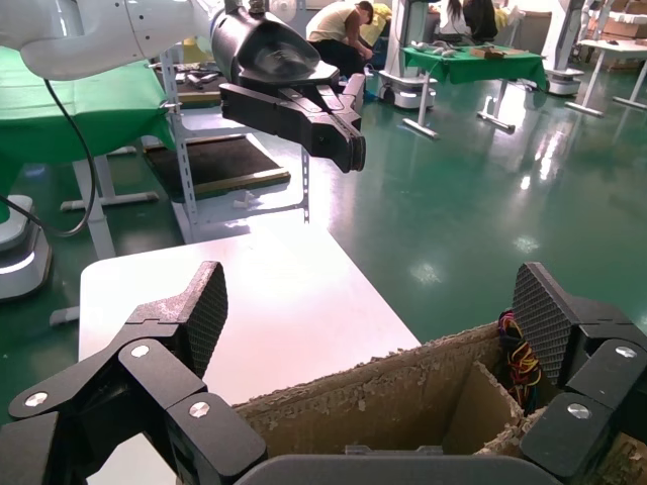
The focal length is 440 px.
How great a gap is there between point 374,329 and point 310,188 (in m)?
2.327

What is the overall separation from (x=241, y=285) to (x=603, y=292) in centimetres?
193.3

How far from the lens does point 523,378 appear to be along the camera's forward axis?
0.460 metres

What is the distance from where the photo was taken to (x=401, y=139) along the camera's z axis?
3.946 metres

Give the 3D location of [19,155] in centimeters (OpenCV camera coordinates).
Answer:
(-86.0, -24.8, 127.7)

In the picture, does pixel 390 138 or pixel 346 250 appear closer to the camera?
pixel 346 250

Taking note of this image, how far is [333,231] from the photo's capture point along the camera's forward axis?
2.632 meters

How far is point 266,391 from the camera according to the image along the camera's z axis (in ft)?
2.439

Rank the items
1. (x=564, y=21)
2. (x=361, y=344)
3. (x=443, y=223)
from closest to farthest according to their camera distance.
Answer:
(x=361, y=344) → (x=443, y=223) → (x=564, y=21)

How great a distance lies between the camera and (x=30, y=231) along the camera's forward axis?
6.063 feet

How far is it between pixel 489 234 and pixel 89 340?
2277mm

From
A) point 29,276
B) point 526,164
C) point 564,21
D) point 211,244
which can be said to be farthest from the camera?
point 564,21

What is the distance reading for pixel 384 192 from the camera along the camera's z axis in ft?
10.082

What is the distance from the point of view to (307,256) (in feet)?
3.547

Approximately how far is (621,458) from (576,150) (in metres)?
4.013

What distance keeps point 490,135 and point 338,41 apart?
1904 millimetres

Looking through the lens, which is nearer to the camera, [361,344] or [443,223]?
[361,344]

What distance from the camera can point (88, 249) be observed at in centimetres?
216.9

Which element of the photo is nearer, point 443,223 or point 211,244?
point 211,244

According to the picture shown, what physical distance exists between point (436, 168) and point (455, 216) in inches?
30.55

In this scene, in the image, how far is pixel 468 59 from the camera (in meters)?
3.616

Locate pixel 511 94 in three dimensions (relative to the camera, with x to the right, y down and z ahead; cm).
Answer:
(231.6, -182.9, 535.5)

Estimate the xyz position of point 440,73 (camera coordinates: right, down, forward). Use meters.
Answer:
(0.977, -1.415, 3.655)
